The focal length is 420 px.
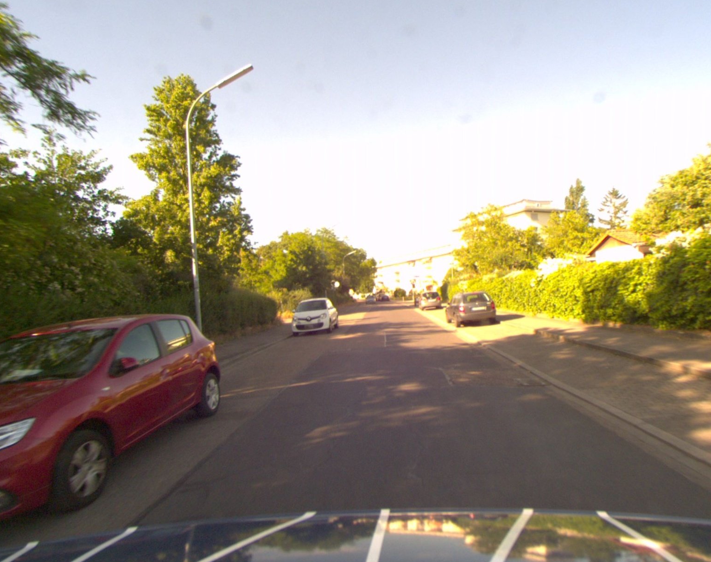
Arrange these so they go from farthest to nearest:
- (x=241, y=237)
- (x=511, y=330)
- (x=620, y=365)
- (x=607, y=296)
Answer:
(x=241, y=237) > (x=511, y=330) > (x=607, y=296) > (x=620, y=365)

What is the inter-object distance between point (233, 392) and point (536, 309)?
1407cm

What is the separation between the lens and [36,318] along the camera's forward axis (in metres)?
7.77

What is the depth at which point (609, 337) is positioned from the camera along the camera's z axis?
10.4 metres

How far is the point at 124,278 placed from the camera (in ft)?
40.8

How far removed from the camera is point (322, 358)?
1140cm

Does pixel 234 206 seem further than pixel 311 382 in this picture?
Yes

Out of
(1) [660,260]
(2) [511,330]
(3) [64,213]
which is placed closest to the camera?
(1) [660,260]

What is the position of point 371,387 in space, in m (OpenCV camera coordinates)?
(0.33, 1.92, 7.47)

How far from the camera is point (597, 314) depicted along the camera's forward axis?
495 inches

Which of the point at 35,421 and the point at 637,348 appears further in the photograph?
the point at 637,348

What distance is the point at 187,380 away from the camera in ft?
17.9

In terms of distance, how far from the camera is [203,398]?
595 cm

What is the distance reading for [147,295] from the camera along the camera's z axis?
1419 centimetres

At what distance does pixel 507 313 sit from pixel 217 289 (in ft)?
46.8

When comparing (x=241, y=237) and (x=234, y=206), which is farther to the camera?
(x=234, y=206)

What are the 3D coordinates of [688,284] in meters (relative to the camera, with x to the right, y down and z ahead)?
(6.91, 0.09, 8.24)

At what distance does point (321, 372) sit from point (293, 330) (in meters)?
12.4

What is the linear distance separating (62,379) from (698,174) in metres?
14.4

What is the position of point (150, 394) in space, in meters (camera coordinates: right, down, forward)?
(-2.16, 1.22, 4.62)

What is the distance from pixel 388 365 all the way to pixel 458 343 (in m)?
4.34

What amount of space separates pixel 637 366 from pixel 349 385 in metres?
5.41

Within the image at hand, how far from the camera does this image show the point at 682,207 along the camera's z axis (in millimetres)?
10873
